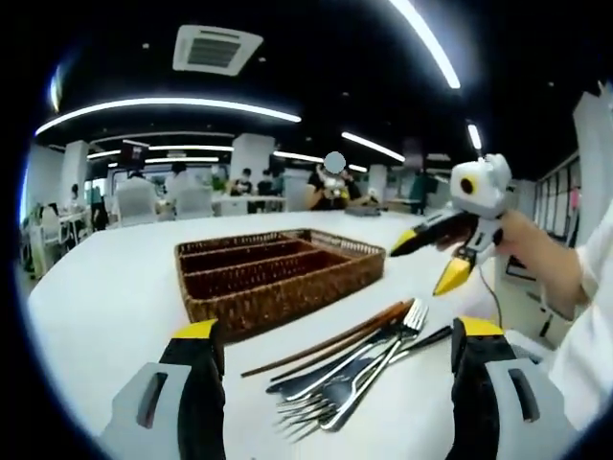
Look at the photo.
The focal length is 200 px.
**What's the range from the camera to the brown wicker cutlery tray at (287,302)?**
The brown wicker cutlery tray at (287,302) lies at roughly 0.235 meters from the camera.

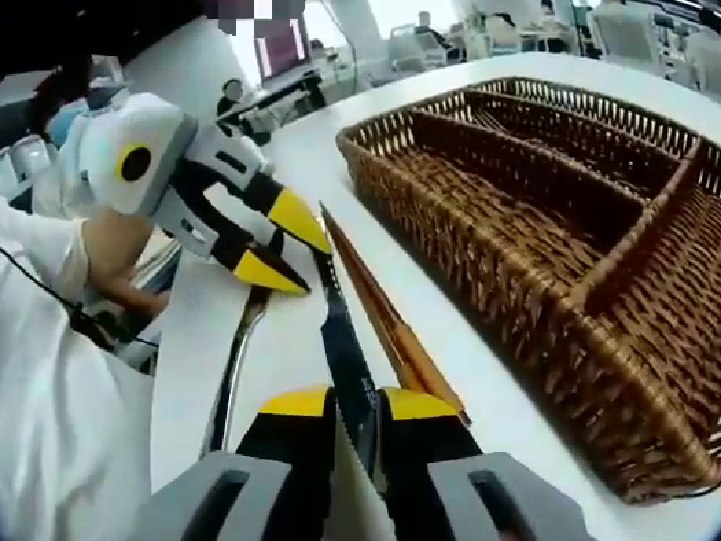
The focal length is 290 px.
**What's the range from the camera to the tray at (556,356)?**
The tray at (556,356) lies at roughly 0.079 meters from the camera.

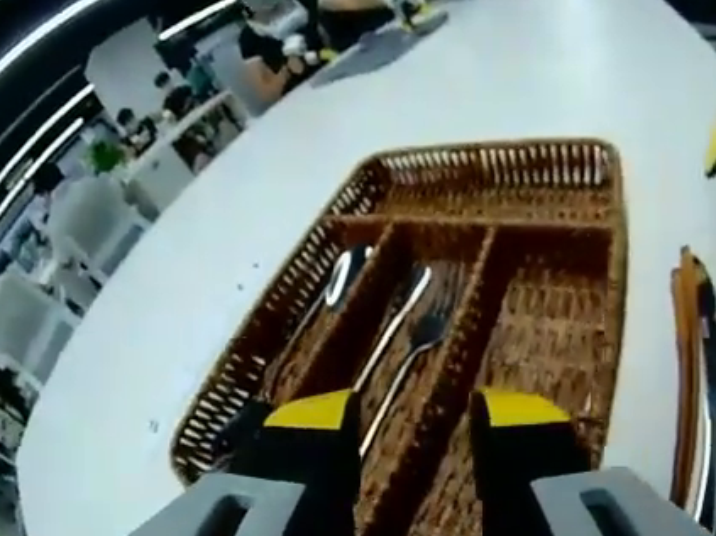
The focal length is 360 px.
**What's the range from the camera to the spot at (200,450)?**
The spot at (200,450) lies at roughly 0.228 meters from the camera.

